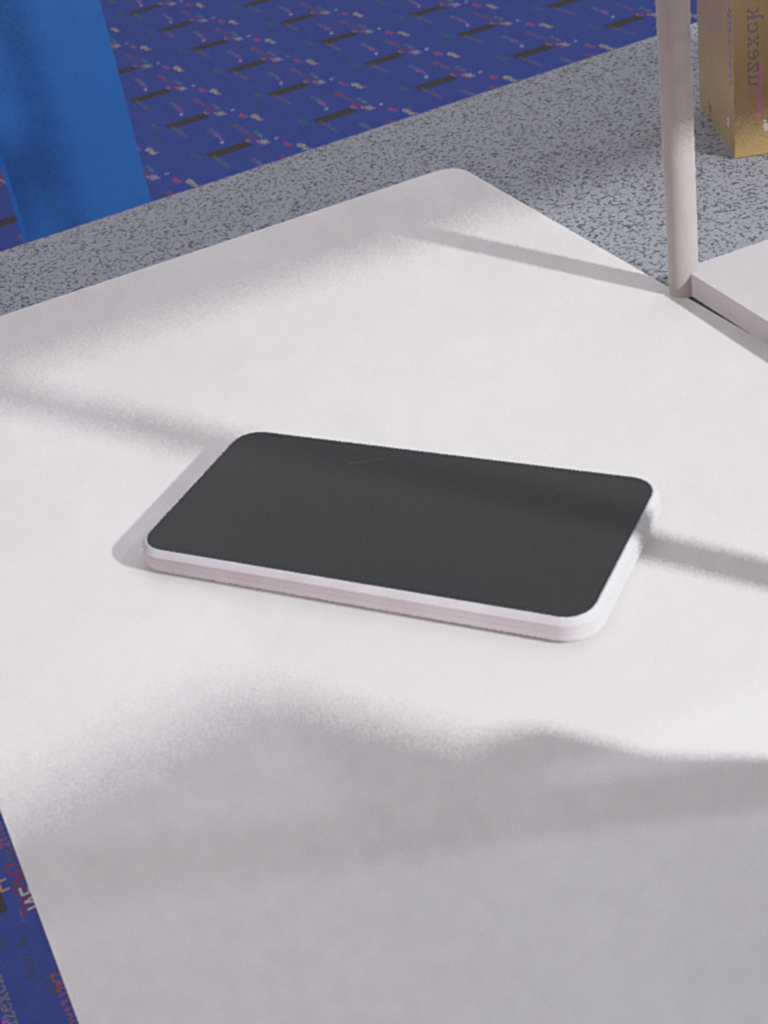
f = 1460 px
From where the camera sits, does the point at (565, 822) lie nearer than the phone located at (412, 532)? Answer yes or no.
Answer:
yes
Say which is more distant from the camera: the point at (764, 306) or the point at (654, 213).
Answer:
the point at (654, 213)
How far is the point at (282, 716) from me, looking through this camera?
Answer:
about 38 cm
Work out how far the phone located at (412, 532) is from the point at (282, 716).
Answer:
about 7 cm
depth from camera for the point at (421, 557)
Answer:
about 41 cm
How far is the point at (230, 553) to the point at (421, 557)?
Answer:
about 6 cm
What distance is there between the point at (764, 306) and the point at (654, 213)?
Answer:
about 12 cm
